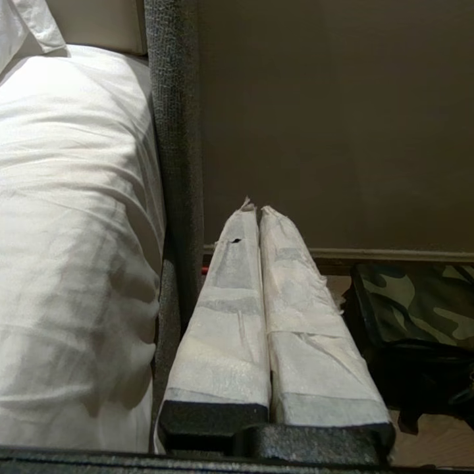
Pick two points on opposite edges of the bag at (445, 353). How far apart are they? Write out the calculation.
Real span ≈ 27.5 cm
Opposite edges: (440, 413), (454, 265)
Span in the image = √((454 − 440)² + (413 − 265)²) = 149 px
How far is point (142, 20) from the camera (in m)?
0.522
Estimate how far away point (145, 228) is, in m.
0.452
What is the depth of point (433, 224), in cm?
94.2
